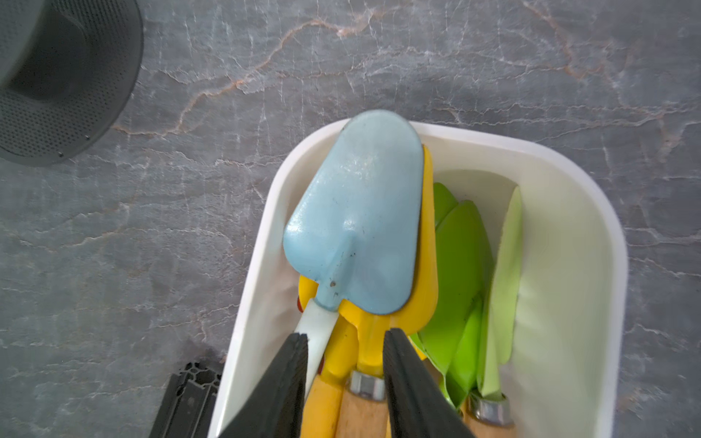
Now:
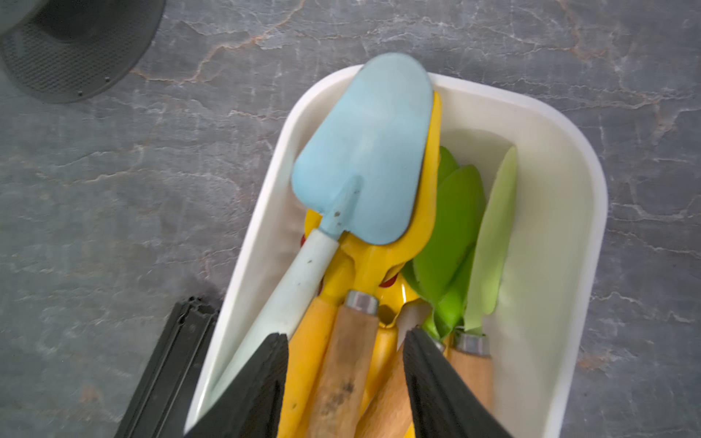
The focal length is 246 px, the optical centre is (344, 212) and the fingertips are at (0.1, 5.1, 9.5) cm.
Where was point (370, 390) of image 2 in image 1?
out of view
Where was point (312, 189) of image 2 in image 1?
[305, 254]
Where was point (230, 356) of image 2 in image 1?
out of view
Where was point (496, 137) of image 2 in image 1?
[496, 176]
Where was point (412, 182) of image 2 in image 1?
[411, 245]
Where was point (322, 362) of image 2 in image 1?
out of view
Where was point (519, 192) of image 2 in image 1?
[526, 231]
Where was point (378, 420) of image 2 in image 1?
out of view
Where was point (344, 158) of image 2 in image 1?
[335, 220]
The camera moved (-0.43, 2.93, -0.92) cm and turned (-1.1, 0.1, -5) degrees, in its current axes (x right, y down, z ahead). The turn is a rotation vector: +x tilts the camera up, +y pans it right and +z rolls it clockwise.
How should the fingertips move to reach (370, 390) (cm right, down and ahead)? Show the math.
Same point in image 1: out of view, so can't triangulate
Estimated depth ≈ 13.6 cm
Right of the camera ≈ 1.4 cm
Down from the camera ≈ 9.2 cm
Offset = (right, down, depth) - fingertips = (1.4, 9.2, 13.6) - (0.1, 5.1, 9.5) = (1.3, 4.1, 4.1) cm
Would closing now pinch that exact spot? no
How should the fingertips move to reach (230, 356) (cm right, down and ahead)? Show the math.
Same point in image 1: out of view, so can't triangulate
Estimated depth ≈ 13.7 cm
Right of the camera ≈ -6.4 cm
Down from the camera ≈ 7.5 cm
Offset = (right, down, depth) - fingertips = (-6.4, 7.5, 13.7) - (0.1, 5.1, 9.5) = (-6.5, 2.4, 4.2) cm
Would closing now pinch that exact spot? no
